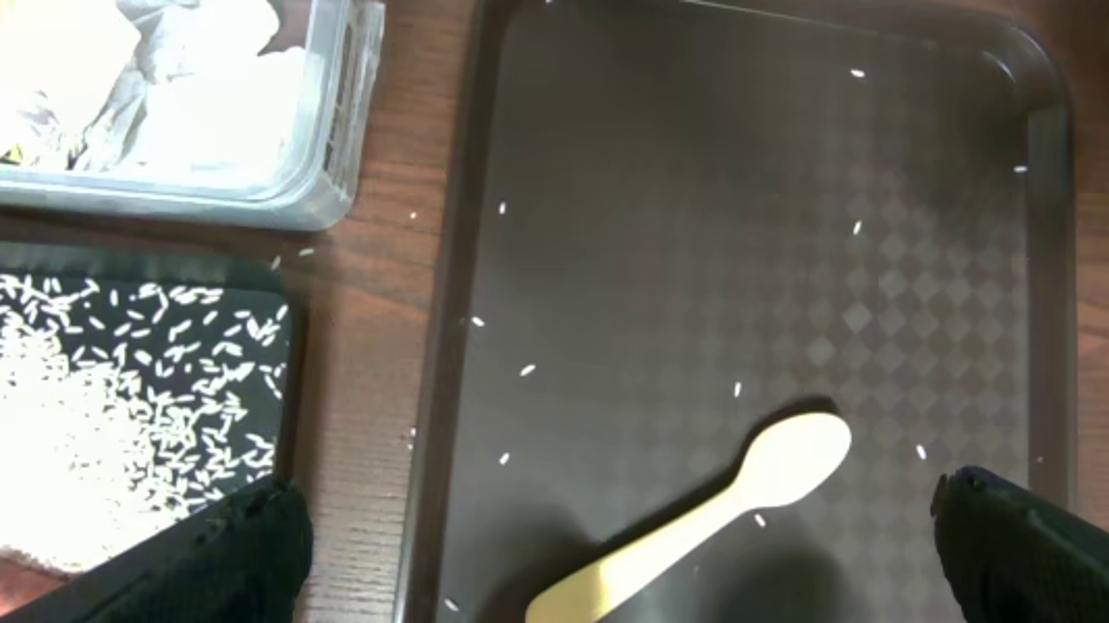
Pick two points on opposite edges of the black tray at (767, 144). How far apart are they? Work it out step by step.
Physical size ≈ 30.4 cm
Edges: (438, 285), (1073, 366)
Size in pixels = √((1073 − 438)² + (366 − 285)²) = 640 px
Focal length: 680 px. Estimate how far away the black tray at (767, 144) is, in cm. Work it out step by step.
Distance = focal length × physical size / size in pixels = 680 × 30.4 / 640 = 32.3 cm
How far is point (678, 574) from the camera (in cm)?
29.3
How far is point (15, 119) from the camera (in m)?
0.235
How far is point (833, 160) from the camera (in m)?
0.331
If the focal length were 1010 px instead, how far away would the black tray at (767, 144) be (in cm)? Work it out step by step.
Distance = focal length × physical size / size in pixels = 1010 × 30.4 / 640 = 48.0 cm
